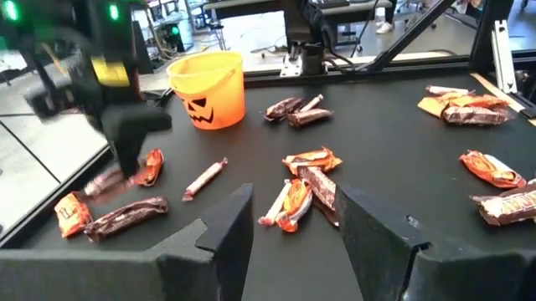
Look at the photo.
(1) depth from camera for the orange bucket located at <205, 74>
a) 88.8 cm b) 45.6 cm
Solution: b)
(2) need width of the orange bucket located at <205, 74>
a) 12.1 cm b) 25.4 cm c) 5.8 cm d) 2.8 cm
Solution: a)
